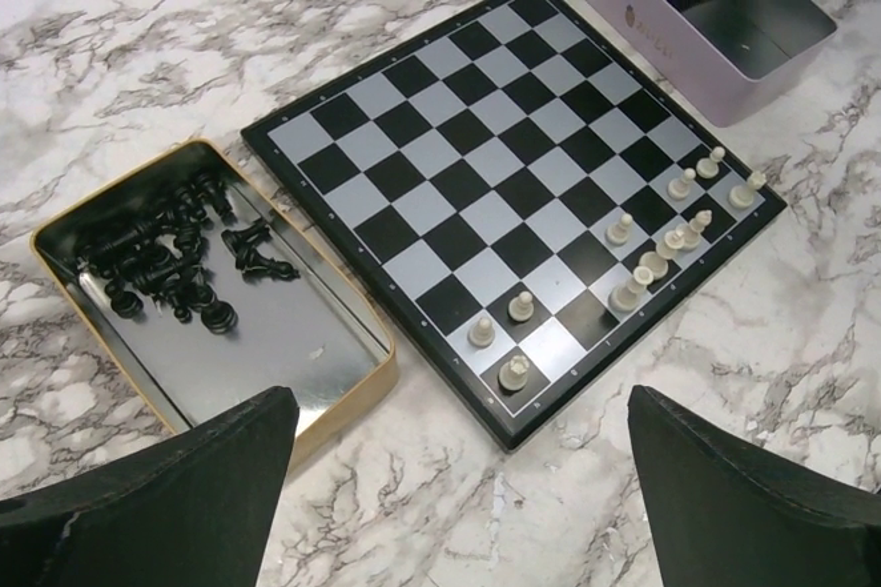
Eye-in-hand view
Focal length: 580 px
Teleop check — nudging the hand 55 cm forward, would it still be short of the board @ (465, 159)?
no
Is the white pawn @ (743, 192) further left than the gripper is?
no
Is the tan tray @ (308, 342) still farther away than 20 cm along the line the tool tip is pointing?
no
Determine if the tan tray @ (308, 342) is positioned left of the end effector.
yes
how much further forward from the jaw tips to the white pawn @ (743, 192)
Answer in cm. Number only.
25.9
